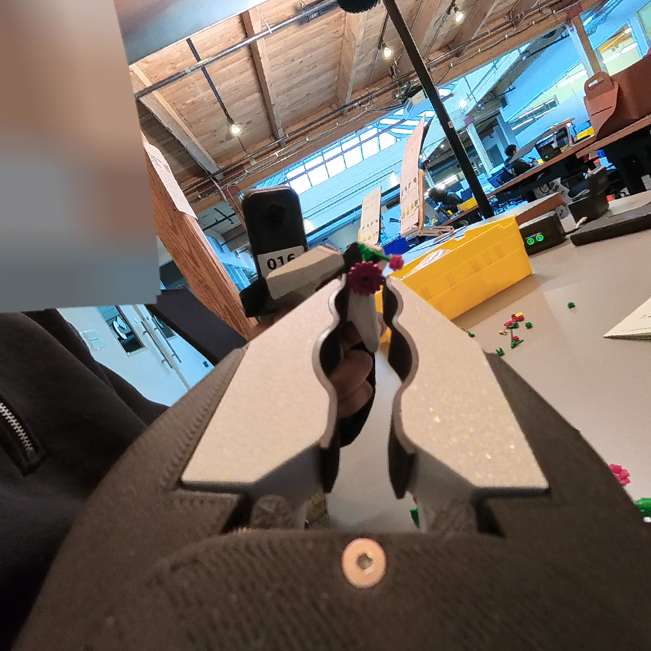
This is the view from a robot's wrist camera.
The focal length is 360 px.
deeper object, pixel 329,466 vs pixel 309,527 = pixel 309,527
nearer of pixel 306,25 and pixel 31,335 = pixel 31,335
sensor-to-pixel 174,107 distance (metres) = 4.432
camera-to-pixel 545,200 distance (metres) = 0.866
